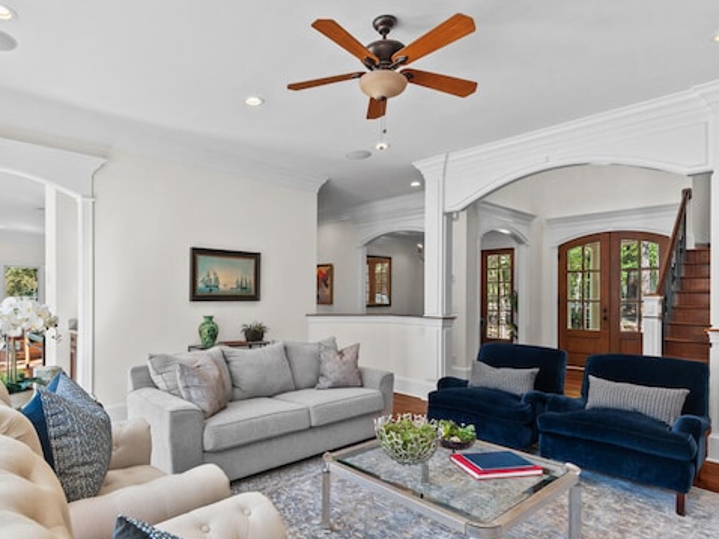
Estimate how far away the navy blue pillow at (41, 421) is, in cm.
171.9
